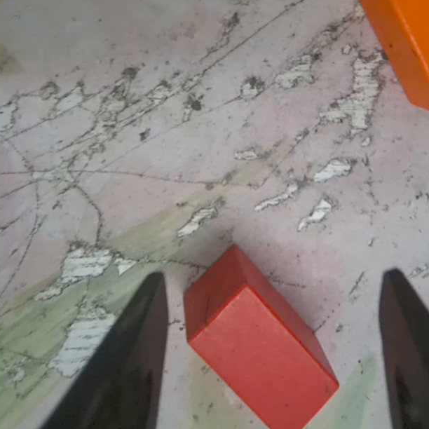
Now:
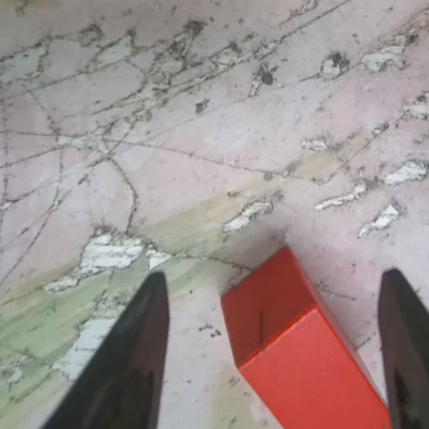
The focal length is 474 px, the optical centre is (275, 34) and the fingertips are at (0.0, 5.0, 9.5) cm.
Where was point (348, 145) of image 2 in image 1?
[275, 152]
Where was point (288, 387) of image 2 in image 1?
[249, 370]
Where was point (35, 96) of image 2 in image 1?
[11, 143]
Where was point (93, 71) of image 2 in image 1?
[54, 117]
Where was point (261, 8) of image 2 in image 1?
[183, 50]
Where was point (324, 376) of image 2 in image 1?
[279, 358]
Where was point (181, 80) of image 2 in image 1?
[125, 116]
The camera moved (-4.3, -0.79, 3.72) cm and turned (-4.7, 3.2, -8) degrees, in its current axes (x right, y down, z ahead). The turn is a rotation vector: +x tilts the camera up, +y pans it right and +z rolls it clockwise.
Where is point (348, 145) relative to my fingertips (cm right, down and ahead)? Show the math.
In image 1: (275, 152)
Lens distortion: small
With the camera's turn undone = (275, 152) rotated by (4.7, -3.2, 8) degrees = (235, 109)
Parallax in x = 235 − 348 = -113 px
Pixels from centre = 235 − 275 = -40 px
Depth = (focal length × move right − pixels from centre × move ahead) ÷ parallax = (474 × (-4.3) − (-40) × 3.72) ÷ (-113) = (-2038.2 − (-148.8)) ÷ (-113) = -1889.4 ÷ (-113) = 16.7 cm
Right of the camera ≈ 2.6 cm
Down from the camera ≈ 3.7 cm
Offset = (right, down, depth) − fingertips = (2.6, 3.7, 16.7) − (0.0, 5.0, 9.5) = (2.6, -1.3, 7.2) cm
Between the fingers? no
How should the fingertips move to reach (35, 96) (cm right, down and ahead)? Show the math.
In image 1: (11, 143)
Lens distortion: small
With the camera's turn undone = (11, 143) rotated by (4.7, -3.2, 8) degrees = (-32, 66)
Parallax in x = -32 − 35 = -67 px
Pixels from centre = -32 − 275 = -307 px
Depth = (focal length × move right − pixels from centre × move ahead) ÷ parallax = (474 × (-4.3) − (-307) × 3.72) ÷ (-67) = (-2038.2 − (-1142.04)) ÷ (-67) = -896.16 ÷ (-67) = 13.4 cm
Right of the camera ≈ -6.8 cm
Down from the camera ≈ 1.6 cm
Offset = (right, down, depth) − fingertips = (-6.8, 1.6, 13.4) − (0.0, 5.0, 9.5) = (-6.8, -3.4, 3.9) cm
Between the fingers? no
